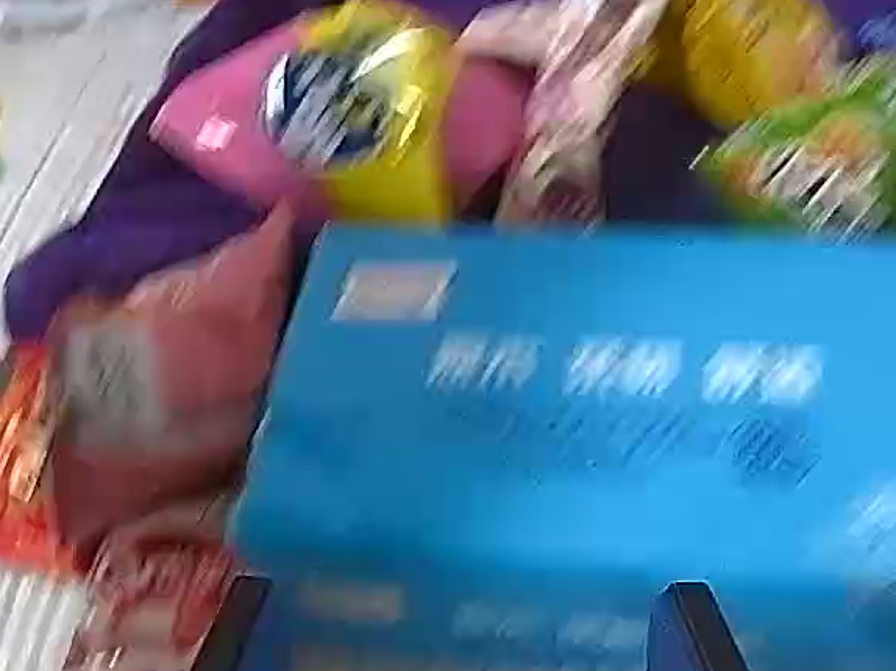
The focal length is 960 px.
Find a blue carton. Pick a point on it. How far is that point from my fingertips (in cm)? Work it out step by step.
Where the fingertips would meet: pixel (473, 622), depth: about 12.9 cm
Blue carton: pixel (511, 433), depth: about 19.0 cm
Forward = object depth - fingertip depth = 19.0 - 12.9 = 6.1 cm
Right of the fingertips: about 0.8 cm
Down from the fingertips: about -2.2 cm
Distance = sqrt(forward^2 + right^2 + down^2) = sqrt(6.1^2 + 0.8^2 + (-2.2)^2) = 6.5 cm
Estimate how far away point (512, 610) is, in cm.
19.4
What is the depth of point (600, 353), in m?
0.197
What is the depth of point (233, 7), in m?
0.354
